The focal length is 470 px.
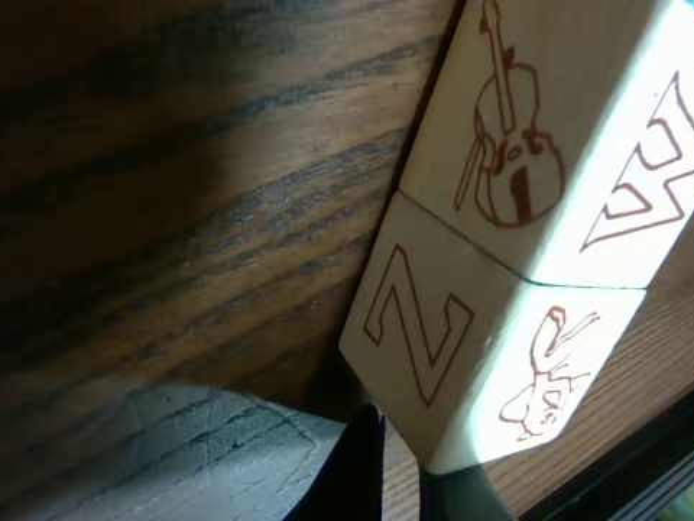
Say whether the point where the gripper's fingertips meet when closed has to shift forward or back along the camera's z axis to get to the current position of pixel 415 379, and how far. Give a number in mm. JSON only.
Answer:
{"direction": "back", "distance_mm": 30}

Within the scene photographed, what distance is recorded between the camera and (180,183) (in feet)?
0.191

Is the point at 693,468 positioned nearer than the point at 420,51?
No

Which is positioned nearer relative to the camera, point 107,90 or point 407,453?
point 107,90

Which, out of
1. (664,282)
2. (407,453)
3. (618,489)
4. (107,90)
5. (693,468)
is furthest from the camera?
(693,468)

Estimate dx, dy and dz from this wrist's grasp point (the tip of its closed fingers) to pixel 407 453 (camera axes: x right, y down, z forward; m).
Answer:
(0.006, 0.013, 0.019)

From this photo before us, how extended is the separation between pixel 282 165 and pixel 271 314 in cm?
2.4

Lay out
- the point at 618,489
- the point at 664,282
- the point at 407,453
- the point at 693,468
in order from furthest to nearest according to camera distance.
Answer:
the point at 693,468 > the point at 618,489 > the point at 664,282 > the point at 407,453

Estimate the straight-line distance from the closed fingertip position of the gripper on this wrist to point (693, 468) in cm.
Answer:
20.5

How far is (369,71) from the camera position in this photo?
61 millimetres

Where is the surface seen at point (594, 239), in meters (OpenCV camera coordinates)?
(0.029, -0.002, 0.052)

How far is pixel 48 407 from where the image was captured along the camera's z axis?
6.5 centimetres

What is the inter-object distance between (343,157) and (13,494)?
0.215 feet

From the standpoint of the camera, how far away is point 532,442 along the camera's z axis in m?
0.071

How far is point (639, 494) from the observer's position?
0.184 metres

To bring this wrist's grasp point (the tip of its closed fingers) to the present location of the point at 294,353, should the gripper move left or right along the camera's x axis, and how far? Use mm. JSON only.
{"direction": "left", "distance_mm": 17}

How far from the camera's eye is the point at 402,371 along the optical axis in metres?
0.067

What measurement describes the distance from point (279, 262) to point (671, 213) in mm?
53

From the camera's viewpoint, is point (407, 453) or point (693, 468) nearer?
point (407, 453)

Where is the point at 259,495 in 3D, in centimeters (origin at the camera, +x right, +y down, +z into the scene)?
(-1.7, 4.7, 9.5)

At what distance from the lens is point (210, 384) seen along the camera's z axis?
0.075m

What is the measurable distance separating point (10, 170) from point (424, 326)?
50 mm

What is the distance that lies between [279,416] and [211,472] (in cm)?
1.5

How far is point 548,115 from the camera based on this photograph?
0.163ft

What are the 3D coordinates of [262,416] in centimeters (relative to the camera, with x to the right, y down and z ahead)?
(-1.5, 2.7, 8.4)

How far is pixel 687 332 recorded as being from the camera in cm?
16.9

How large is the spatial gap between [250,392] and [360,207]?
3.6 centimetres
